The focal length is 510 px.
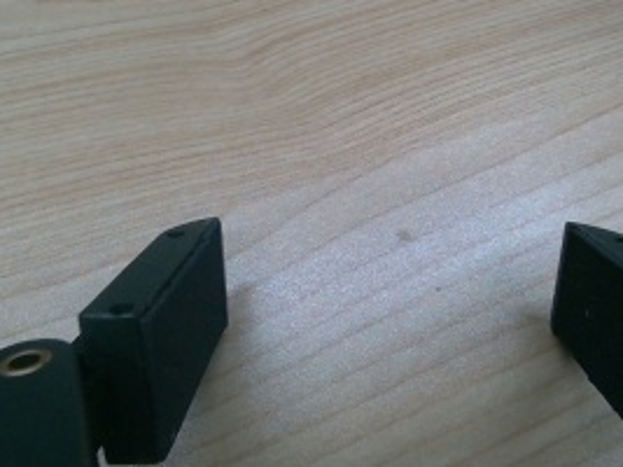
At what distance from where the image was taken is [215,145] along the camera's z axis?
134 millimetres

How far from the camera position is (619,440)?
0.097 meters

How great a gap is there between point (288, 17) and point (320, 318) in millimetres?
95

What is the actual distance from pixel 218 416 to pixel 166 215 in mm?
49

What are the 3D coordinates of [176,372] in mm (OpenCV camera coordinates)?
(-19, 20, 74)

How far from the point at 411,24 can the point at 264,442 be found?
12.3cm

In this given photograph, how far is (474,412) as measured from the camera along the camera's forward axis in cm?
10.1

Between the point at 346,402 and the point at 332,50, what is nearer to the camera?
the point at 346,402

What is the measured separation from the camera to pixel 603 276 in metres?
0.078

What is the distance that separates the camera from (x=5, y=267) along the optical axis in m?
0.120

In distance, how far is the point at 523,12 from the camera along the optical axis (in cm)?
15.2

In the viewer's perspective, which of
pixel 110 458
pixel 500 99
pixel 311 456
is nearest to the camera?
pixel 110 458

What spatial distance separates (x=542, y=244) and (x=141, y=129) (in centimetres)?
10.7

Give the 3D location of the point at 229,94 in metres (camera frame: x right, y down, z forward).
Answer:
(-0.022, -0.038, 0.142)

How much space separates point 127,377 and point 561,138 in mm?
119

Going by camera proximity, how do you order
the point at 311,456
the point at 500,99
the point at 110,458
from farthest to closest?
the point at 500,99, the point at 311,456, the point at 110,458

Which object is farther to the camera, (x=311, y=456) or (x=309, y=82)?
(x=309, y=82)

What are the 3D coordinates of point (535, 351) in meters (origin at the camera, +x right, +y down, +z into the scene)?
(0.048, 0.025, 0.106)

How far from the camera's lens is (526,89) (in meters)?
0.138

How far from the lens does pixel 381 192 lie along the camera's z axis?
0.125m

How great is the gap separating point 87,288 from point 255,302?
0.038 meters

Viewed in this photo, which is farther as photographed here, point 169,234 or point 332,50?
point 332,50

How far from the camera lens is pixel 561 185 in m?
0.124
